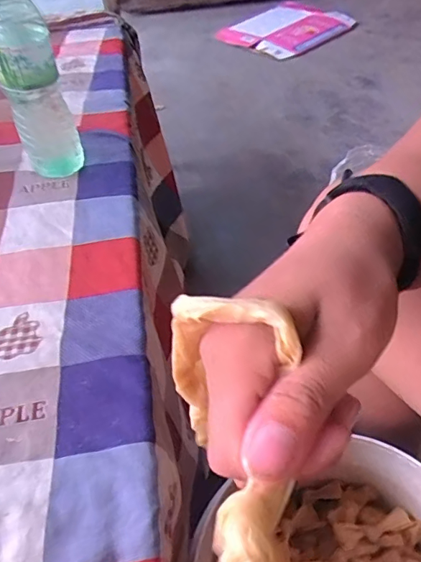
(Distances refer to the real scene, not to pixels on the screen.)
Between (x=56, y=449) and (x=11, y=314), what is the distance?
0.475 ft

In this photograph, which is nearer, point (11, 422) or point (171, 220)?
point (11, 422)

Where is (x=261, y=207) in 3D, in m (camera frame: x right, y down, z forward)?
(0.120, -0.171, 1.108)

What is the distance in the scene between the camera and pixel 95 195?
55.4 cm

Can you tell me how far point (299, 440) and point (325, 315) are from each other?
4.6 centimetres

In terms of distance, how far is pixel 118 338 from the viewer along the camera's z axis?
405 mm

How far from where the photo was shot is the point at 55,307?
441mm

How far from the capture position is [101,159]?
60.3 cm

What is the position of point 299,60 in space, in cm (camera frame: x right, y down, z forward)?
(32.2, -79.8, 172.2)

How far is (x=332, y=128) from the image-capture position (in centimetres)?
141.5

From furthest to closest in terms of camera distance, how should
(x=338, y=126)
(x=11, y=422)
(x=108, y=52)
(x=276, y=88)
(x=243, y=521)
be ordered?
(x=276, y=88) > (x=338, y=126) > (x=108, y=52) > (x=11, y=422) > (x=243, y=521)

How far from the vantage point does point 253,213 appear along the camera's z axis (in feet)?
3.577

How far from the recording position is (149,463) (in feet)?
1.086

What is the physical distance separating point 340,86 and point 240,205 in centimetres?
75.7

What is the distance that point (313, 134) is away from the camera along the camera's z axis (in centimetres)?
137.9

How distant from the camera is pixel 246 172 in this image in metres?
1.202

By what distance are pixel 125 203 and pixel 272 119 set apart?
1027 millimetres

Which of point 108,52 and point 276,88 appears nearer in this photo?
point 108,52

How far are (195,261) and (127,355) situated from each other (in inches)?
23.97

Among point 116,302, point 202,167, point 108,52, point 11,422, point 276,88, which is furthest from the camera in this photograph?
point 276,88

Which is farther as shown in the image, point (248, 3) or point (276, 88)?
point (248, 3)

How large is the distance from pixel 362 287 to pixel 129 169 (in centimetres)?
46.5

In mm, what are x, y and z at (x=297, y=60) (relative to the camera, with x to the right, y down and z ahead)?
(312, -791, 1713)
